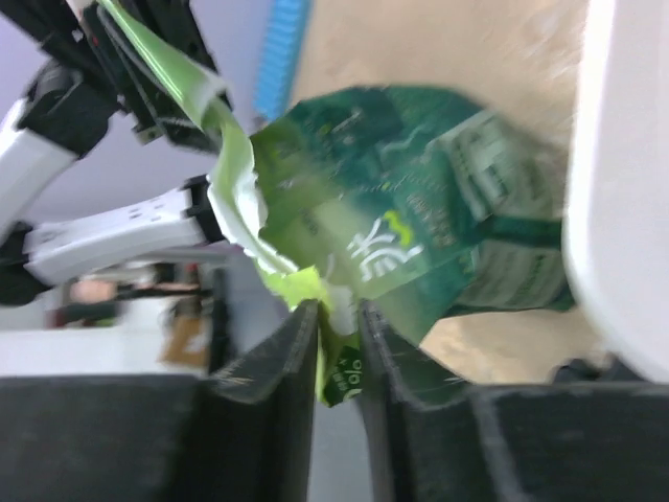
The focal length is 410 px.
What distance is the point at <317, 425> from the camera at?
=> 0.517 m
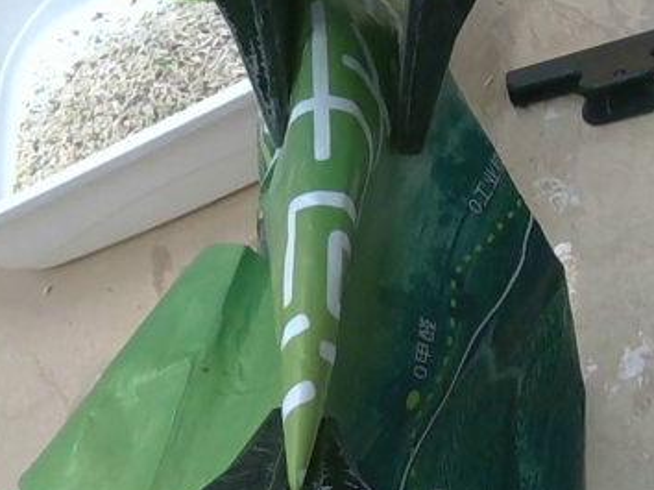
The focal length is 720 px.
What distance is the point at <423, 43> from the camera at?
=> 0.143 m
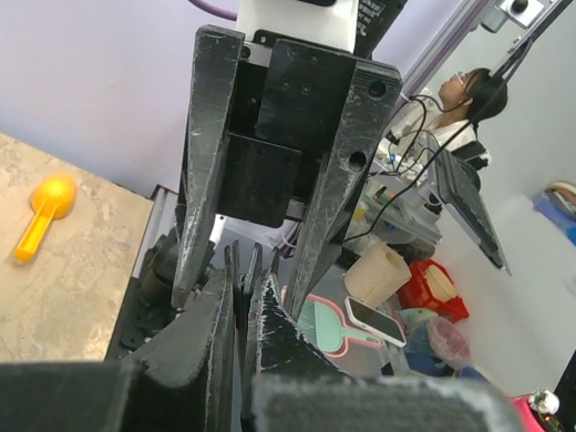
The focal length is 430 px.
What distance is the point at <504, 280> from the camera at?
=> 2.628 m
